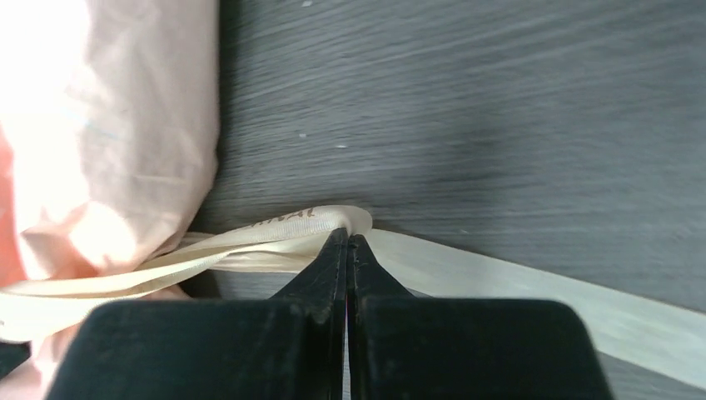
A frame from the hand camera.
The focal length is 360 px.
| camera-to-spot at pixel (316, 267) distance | 10.3 cm |
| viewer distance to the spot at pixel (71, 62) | 11.7 cm |
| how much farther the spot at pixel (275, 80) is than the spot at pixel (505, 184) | 3.8 cm |
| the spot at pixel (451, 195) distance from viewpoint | 14.5 cm |
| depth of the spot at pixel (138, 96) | 13.3 cm |
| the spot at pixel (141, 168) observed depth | 14.3 cm |
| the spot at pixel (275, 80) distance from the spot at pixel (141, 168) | 7.2 cm |
